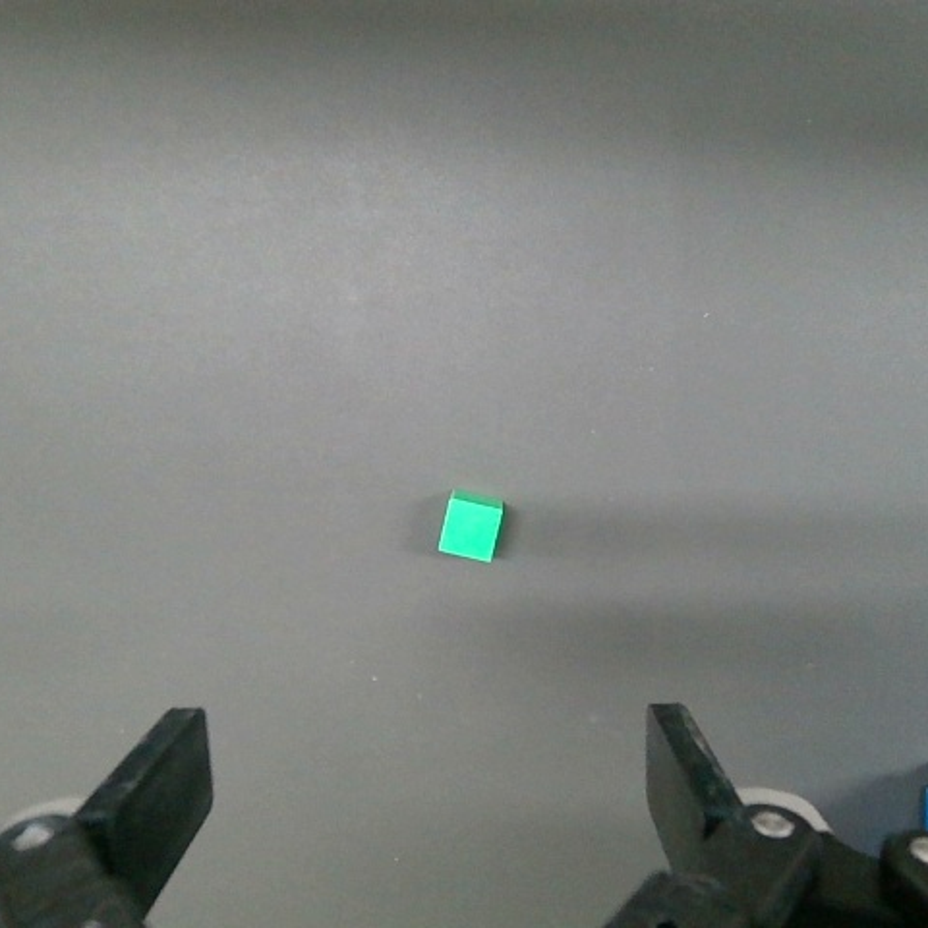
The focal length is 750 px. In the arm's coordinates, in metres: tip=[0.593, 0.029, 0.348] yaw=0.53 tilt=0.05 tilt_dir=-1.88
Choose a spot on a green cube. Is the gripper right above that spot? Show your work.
Green cube: pixel (472, 526)
Going straight down, the gripper lands at: (483, 503)
Offset right in the picture ≈ -0.007 m
Offset up in the picture ≈ -0.016 m
Picture right, in the arm's axes = (cos(yaw), sin(yaw)) = (cos(0.53), sin(0.53)) = (0.863, 0.506)
Picture up, in the arm's axes = (-sin(yaw), cos(yaw)) = (-0.506, 0.863)
Move = offset right × picture right + offset up × picture up = -0.007 × (0.863, 0.506) + (-0.016) × (-0.506, 0.863) = (0.002, -0.017) m
New position = tip + move = (0.593, 0.029) + (0.002, -0.017) = (0.595, 0.012) m
Distance to move = √(0.002² + (-0.017)²) = 0.017 m
Lined up (within 0.02 m)? 0.017 < 0.02, so yes
